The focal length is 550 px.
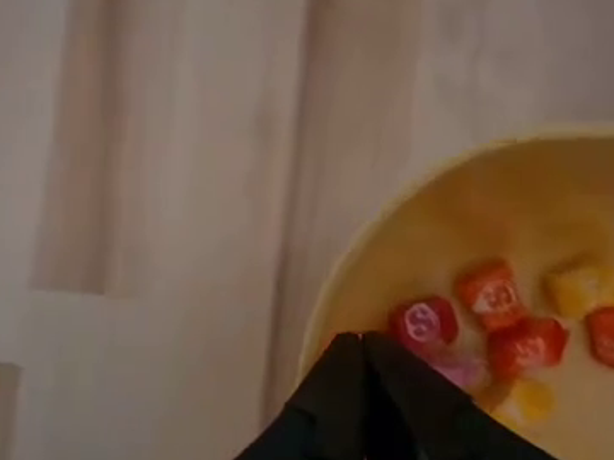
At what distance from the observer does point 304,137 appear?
0.722 ft

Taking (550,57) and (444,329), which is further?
(550,57)

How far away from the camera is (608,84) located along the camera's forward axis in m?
0.23

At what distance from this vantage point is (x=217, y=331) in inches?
8.28

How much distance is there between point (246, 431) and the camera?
0.679 ft

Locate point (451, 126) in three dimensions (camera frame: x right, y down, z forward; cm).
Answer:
(5.7, -4.1, 22.3)

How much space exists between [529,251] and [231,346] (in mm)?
118

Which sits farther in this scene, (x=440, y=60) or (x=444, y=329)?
(x=440, y=60)

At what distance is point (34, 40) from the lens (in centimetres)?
21.9

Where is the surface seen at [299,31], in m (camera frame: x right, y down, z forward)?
(-0.003, -0.079, 0.224)

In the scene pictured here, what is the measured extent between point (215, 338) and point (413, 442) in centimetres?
15.4

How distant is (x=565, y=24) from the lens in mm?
230

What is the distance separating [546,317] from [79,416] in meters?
0.18

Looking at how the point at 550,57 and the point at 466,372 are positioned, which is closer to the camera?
the point at 466,372

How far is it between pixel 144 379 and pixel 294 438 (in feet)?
0.52

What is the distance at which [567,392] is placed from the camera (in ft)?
0.66

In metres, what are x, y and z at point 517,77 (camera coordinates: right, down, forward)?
(0.085, -0.061, 0.227)

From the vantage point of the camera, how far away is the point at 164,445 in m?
0.20

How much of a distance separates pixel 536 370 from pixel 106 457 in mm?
165

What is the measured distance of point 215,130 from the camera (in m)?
0.22

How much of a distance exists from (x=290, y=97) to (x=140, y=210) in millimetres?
73
